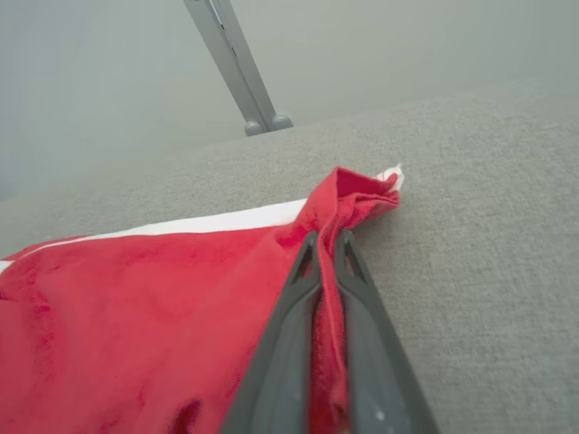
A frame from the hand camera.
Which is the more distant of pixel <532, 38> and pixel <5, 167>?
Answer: pixel <5, 167>
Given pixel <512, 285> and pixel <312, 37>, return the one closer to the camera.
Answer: pixel <512, 285>
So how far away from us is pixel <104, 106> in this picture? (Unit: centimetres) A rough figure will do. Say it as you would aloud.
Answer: sixty-eight centimetres
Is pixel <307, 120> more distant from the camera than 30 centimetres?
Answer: yes
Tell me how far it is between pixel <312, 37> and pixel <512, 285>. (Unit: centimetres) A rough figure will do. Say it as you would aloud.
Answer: fifty centimetres
